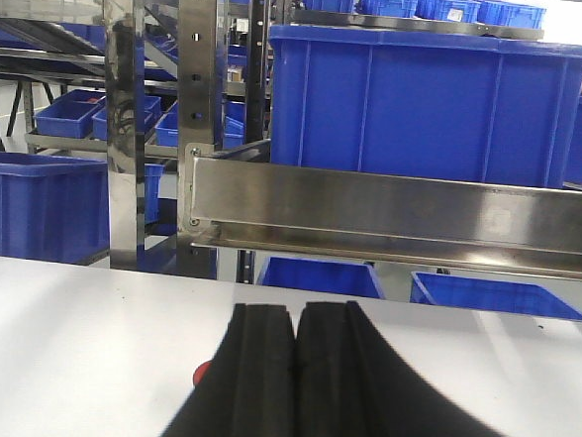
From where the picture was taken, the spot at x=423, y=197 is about 53.3 cm away.
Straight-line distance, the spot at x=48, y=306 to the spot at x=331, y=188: 33.9 cm.
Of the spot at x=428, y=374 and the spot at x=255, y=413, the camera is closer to the spot at x=255, y=413.
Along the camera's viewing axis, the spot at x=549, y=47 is 50.1 cm out.
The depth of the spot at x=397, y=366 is 8.9 cm.
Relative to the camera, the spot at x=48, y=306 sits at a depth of 54.9 cm.
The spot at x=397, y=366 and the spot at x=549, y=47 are 52.2 cm apart.
